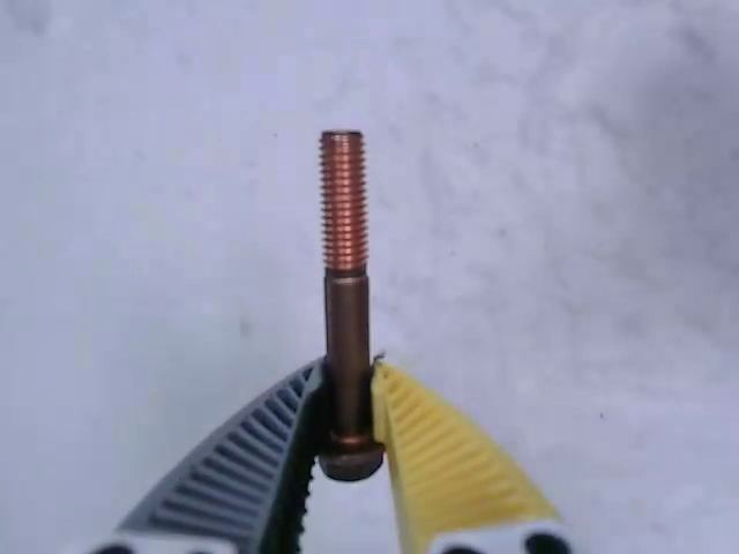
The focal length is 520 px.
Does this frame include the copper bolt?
yes
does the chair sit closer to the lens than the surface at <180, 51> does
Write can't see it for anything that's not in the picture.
can't see it
